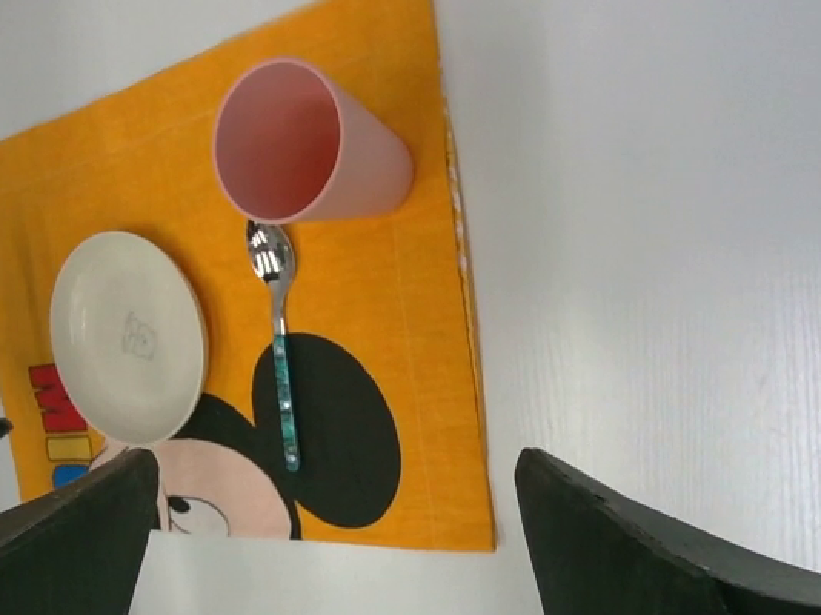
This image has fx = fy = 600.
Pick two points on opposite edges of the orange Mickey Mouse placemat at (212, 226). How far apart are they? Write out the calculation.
Real size ≈ 41.1 cm
Edge pixels: (190, 59), (255, 535)
Size in pixels = √((255 − 190)² + (535 − 59)²) = 480 px
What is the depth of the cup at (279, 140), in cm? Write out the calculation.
Real size ≈ 10.5 cm
Edge pixels: (214, 146), (389, 132)
Size in pixels = √((389 − 214)² + (146 − 132)²) = 176 px
Depth = focal length × real size / size in pixels = 600 × 10.5 / 176 = 35.8 cm
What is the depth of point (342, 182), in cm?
32.4
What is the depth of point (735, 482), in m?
0.359
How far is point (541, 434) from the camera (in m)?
0.410
